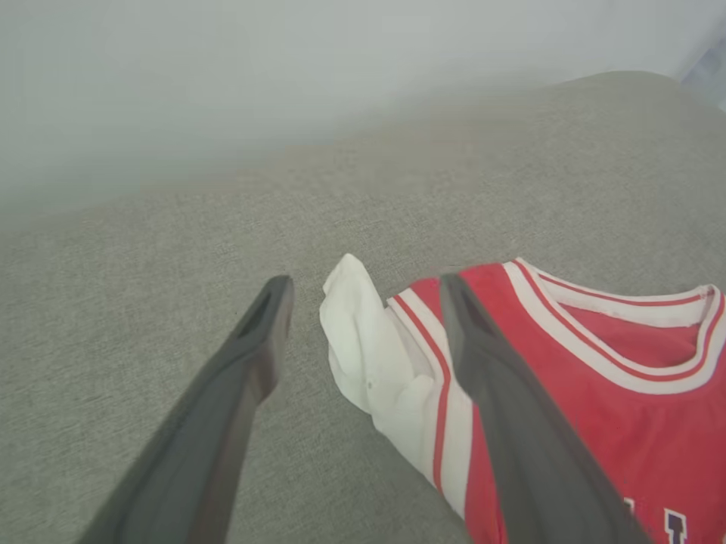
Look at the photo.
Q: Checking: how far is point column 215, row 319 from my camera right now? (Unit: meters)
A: 0.215 m
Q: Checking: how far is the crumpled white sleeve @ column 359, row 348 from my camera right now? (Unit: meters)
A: 0.192 m
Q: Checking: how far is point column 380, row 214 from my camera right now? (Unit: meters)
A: 0.270 m
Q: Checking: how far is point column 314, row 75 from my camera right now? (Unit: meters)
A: 0.408 m
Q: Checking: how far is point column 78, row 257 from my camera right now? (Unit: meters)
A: 0.236 m
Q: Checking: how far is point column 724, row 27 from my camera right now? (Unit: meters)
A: 0.720 m
